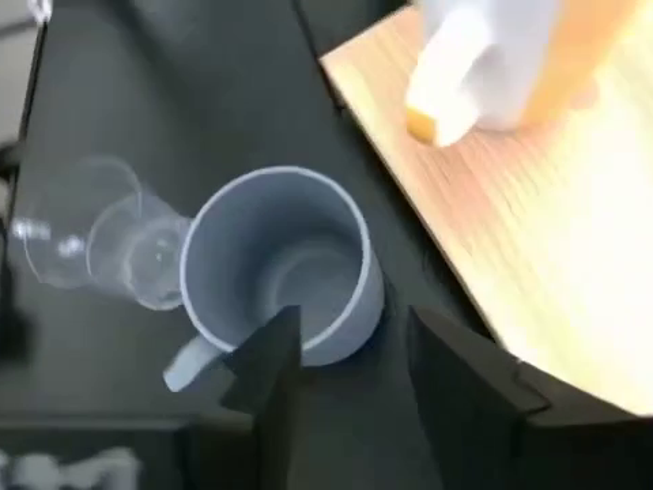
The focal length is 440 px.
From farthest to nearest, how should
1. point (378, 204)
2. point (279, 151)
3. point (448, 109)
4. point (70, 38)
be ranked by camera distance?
point (70, 38)
point (279, 151)
point (378, 204)
point (448, 109)

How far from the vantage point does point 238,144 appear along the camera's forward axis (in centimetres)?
32.6

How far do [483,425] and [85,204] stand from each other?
31.5cm

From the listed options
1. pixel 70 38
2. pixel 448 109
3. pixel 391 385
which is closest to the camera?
pixel 448 109

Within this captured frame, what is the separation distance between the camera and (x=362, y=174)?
295 mm

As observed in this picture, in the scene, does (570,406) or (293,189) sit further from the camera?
(293,189)

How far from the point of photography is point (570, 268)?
20.3 cm

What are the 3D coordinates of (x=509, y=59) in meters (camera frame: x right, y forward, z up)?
(0.065, 0.157, 0.066)

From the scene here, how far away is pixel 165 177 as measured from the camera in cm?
33.1

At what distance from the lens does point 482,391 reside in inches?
2.65

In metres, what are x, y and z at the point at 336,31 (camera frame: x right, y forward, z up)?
(0.008, 0.340, 0.166)

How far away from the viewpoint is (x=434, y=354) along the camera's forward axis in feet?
0.279

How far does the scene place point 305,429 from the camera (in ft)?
0.820

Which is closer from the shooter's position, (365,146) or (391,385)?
(391,385)

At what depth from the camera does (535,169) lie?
222 millimetres

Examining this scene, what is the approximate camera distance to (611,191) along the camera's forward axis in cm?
21.0

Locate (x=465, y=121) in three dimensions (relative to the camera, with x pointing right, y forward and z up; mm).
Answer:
(60, 190, 53)

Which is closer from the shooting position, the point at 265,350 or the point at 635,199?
the point at 265,350

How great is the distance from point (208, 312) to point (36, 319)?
20.3 cm

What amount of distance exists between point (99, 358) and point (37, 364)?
5.3 centimetres

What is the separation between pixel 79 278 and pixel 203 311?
0.124 m

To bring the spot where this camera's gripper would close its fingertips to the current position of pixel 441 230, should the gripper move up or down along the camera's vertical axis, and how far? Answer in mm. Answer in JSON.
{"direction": "up", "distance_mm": 26}

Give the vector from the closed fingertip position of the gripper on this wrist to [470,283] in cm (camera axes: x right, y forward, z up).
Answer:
(6.2, 10.2, 0.0)

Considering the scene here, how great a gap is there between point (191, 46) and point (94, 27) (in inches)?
4.71

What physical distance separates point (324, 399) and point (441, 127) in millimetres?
165

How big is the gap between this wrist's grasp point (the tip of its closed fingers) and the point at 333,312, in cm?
15.9

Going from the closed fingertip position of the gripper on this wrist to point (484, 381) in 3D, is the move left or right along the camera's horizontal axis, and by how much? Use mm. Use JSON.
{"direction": "right", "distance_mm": 17}
